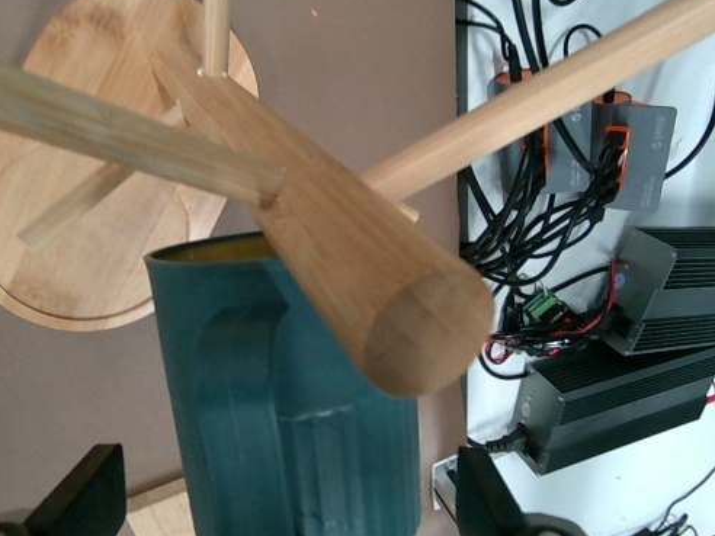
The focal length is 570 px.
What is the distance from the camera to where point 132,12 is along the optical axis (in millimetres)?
288

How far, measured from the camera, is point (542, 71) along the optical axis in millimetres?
110

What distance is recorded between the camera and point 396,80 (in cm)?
38.3

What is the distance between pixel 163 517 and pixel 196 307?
0.397 m

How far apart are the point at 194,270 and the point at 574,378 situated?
0.529m

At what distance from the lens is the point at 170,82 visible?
0.243 m

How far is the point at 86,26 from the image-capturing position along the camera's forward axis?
28.3 centimetres

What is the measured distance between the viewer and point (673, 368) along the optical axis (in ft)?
2.039

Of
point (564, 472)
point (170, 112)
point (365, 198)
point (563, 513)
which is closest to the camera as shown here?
point (365, 198)

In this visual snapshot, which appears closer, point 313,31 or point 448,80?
point 313,31

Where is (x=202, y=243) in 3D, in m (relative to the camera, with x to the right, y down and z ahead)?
(-0.050, -0.008, 0.178)

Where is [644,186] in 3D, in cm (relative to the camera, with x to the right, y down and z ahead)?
(23.3, -6.6, 46.9)

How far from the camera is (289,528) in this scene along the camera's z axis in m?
0.127

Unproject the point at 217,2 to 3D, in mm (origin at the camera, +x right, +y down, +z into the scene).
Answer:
(-47, -90, 186)

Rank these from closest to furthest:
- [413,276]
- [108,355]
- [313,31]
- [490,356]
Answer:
[413,276]
[313,31]
[108,355]
[490,356]

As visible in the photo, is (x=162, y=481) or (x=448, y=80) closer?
(x=448, y=80)

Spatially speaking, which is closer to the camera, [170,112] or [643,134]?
[170,112]

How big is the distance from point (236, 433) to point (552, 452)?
1.838 feet

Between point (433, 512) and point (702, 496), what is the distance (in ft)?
2.053

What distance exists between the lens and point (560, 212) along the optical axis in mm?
499

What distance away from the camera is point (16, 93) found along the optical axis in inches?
3.03

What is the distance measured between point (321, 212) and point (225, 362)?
0.041 metres

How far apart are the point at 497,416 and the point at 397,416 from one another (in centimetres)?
51.7
